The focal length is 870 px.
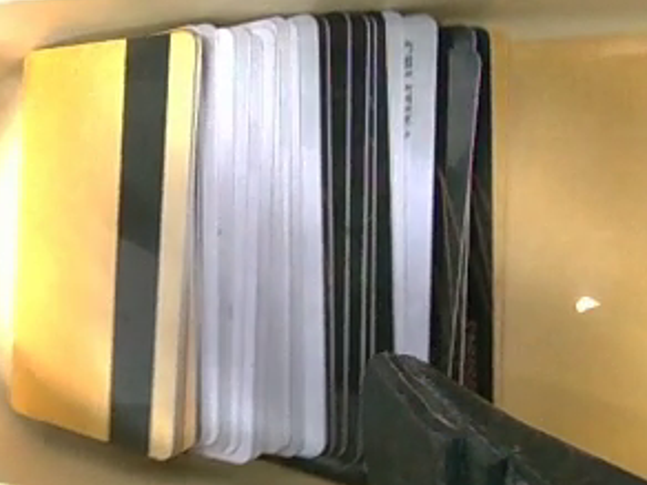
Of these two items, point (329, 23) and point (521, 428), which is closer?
point (521, 428)

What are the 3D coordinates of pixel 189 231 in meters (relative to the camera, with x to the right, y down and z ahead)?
(-0.026, -0.002, 0.169)

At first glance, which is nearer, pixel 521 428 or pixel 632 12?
pixel 521 428

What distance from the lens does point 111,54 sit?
0.569ft

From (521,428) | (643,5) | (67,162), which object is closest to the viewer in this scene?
(521,428)

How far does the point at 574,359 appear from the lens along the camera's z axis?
17.1cm

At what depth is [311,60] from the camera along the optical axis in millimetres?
164

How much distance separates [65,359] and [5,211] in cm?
4.5

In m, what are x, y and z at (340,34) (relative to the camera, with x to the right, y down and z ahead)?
(0.003, -0.038, 0.163)

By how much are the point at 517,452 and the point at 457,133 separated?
0.08 metres

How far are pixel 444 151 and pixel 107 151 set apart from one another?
6.6cm

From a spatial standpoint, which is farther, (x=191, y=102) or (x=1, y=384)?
(x=1, y=384)

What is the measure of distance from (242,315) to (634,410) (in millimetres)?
74

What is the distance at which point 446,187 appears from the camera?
0.16 m

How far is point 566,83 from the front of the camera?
16.7 cm

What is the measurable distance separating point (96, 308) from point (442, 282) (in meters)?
0.07

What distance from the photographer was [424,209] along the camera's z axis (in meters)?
0.16

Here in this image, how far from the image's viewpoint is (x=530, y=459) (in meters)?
0.10

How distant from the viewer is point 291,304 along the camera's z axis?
0.17 metres

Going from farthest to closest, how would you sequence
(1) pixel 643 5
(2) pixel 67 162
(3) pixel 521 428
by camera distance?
(2) pixel 67 162, (1) pixel 643 5, (3) pixel 521 428

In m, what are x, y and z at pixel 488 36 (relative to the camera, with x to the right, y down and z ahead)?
(0.029, -0.037, 0.165)

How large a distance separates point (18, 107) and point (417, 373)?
0.12 metres

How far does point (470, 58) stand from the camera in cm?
16.3
